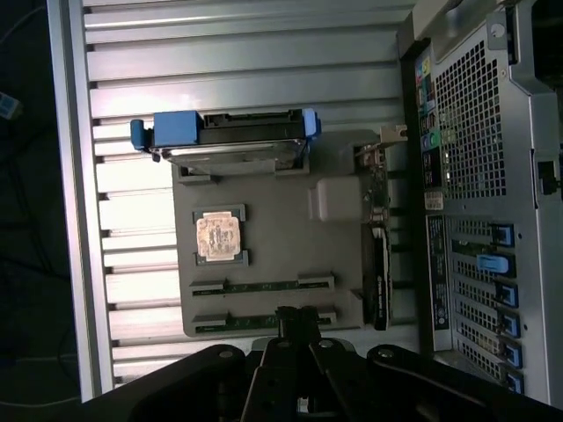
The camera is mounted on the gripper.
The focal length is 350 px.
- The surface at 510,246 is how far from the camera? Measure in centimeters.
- It's roughly 22.6 cm from the lens.
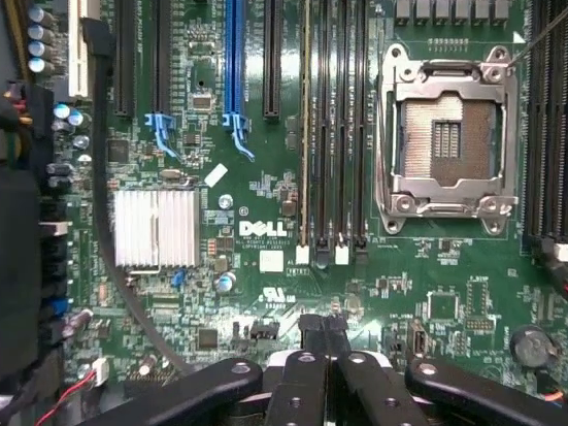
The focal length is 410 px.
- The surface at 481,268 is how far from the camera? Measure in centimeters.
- It's roughly 22.3 cm from the lens.
